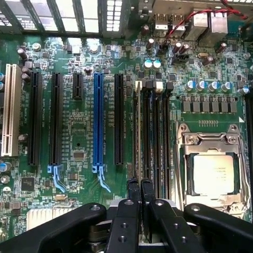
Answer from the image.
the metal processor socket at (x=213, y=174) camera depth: 8.2 inches
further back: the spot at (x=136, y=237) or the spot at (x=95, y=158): the spot at (x=95, y=158)
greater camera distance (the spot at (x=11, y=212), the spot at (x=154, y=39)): the spot at (x=154, y=39)
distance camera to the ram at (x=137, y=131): 8.2 inches
